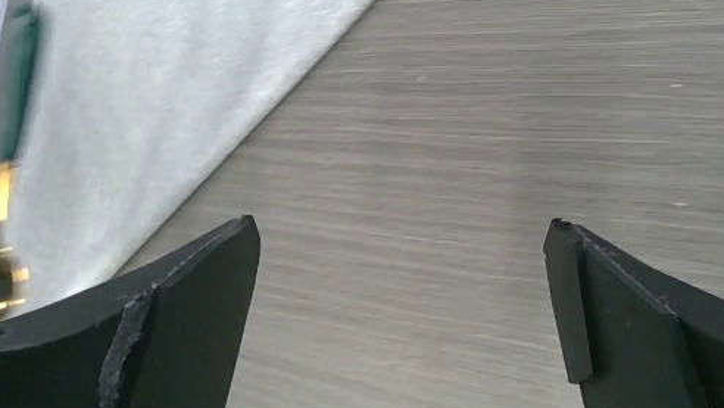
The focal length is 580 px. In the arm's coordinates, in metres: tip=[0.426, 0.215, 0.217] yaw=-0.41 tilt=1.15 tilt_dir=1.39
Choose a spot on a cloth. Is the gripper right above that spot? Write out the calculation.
Cloth: at (177, 40)
Going straight down, the gripper lands at: (567, 270)
Offset right in the image ≈ -0.317 m
Offset up in the image ≈ 0.197 m
Image right, in the arm's axes = (cos(yaw), sin(yaw)) = (cos(-0.41), sin(-0.41)) = (0.917, -0.399)
Image up, in the arm's axes = (-sin(yaw), cos(yaw)) = (0.399, 0.917)
Move = offset right * image right + offset up * image up = -0.317 * (0.917, -0.399) + 0.197 * (0.399, 0.917) = (-0.212, 0.307) m
New position = tip + move = (0.426, 0.215) + (-0.212, 0.307) = (0.214, 0.522) m
Length of the move = sqrt((-0.212)^2 + 0.307^2) = 0.373 m
Lined up (within 0.02 m)? 0.373 >= 0.02, so no
